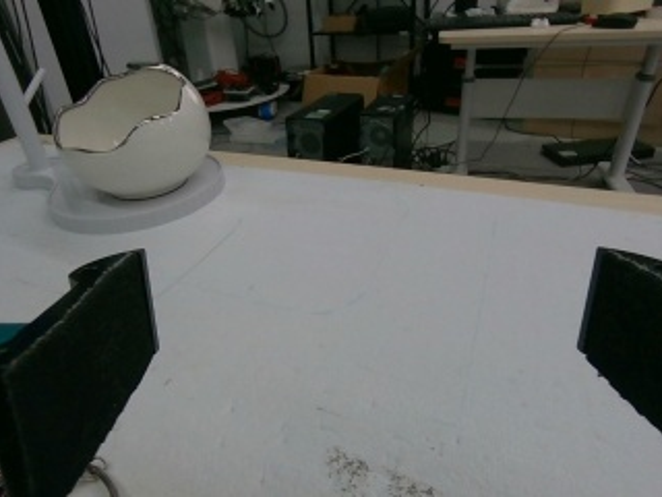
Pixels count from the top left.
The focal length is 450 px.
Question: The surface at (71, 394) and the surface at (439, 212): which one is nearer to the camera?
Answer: the surface at (71, 394)

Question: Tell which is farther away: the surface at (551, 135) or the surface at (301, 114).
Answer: the surface at (551, 135)

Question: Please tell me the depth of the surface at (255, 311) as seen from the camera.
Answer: 28.4 cm

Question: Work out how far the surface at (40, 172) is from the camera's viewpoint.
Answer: 47.6 cm

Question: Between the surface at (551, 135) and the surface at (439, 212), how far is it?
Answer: 215.6 cm

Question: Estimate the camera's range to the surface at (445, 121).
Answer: 256.8 cm

